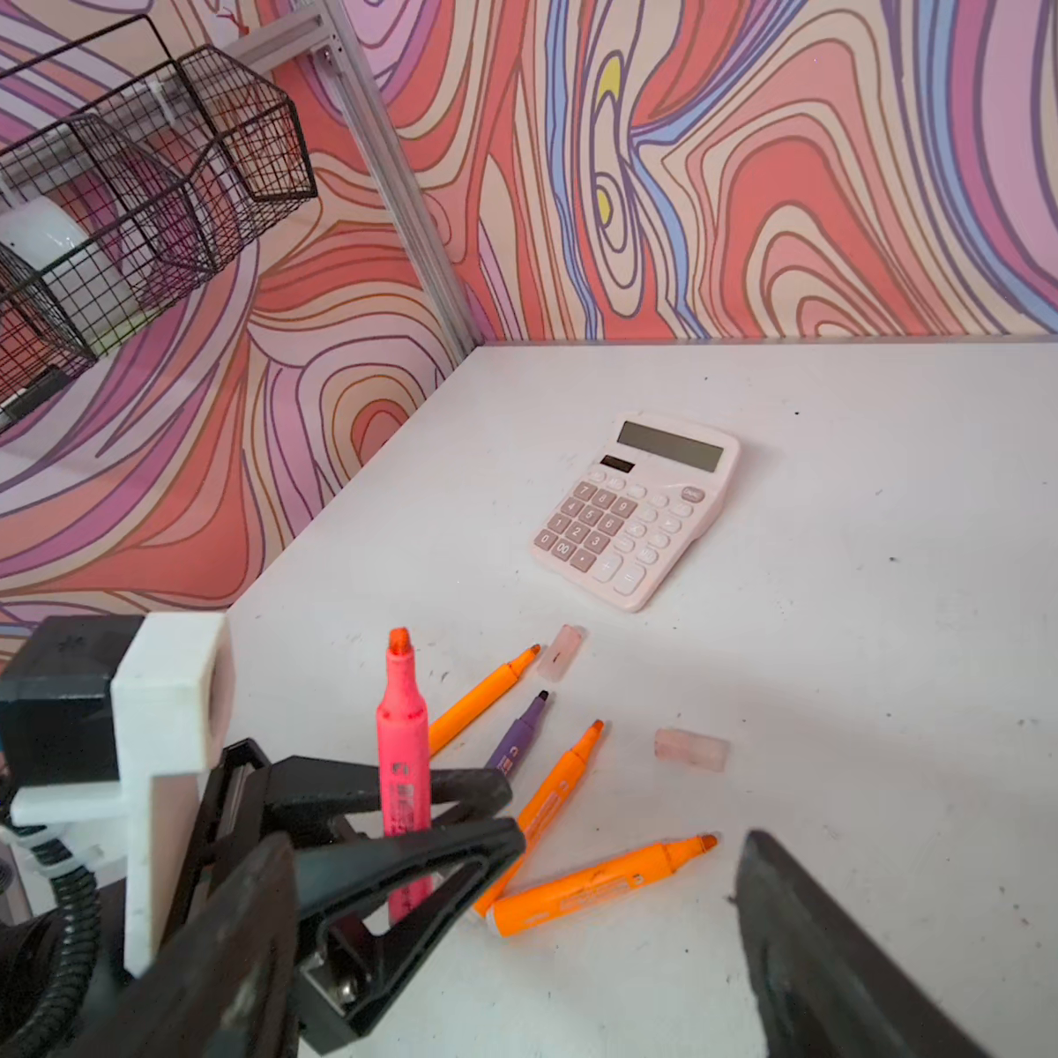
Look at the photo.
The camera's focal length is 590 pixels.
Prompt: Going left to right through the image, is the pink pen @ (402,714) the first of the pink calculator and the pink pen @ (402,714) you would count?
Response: yes

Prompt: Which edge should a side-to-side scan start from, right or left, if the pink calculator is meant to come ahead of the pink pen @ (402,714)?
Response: right

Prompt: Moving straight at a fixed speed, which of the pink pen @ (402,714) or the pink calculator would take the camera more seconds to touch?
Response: the pink calculator

